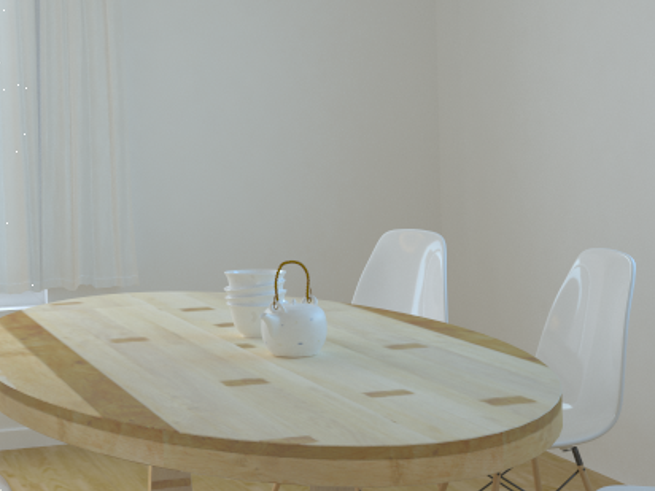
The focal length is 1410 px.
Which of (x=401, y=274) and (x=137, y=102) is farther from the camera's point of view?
(x=137, y=102)

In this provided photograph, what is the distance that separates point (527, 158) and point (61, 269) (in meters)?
1.83

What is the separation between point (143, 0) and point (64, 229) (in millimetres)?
968

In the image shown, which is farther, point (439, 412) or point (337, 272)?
point (337, 272)

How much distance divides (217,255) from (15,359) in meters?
2.59

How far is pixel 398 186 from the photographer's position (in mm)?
5999

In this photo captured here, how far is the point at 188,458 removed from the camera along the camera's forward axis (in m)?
2.42

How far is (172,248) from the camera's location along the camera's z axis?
18.6 ft

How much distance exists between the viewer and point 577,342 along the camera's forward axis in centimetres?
374

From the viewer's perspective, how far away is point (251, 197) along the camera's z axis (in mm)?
5761

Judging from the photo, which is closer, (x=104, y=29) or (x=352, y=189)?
(x=104, y=29)

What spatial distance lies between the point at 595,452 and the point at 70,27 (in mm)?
2489

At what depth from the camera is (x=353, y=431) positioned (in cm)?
241

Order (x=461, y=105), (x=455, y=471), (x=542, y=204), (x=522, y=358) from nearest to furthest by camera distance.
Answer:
1. (x=455, y=471)
2. (x=522, y=358)
3. (x=542, y=204)
4. (x=461, y=105)

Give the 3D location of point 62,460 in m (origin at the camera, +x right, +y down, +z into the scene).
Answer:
(-0.99, 0.80, 5.30)

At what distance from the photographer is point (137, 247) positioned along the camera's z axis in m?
5.60

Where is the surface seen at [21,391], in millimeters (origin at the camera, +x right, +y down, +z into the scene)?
(-608, 290, 2799)

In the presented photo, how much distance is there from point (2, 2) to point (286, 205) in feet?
4.71

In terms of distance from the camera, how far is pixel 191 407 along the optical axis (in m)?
2.62

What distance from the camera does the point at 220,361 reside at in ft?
10.2

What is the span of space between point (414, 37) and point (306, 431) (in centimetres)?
377

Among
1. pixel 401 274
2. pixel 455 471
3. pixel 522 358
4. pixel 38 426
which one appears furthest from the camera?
pixel 401 274

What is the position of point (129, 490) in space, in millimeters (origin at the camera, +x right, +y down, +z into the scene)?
(-678, 832, 4867)
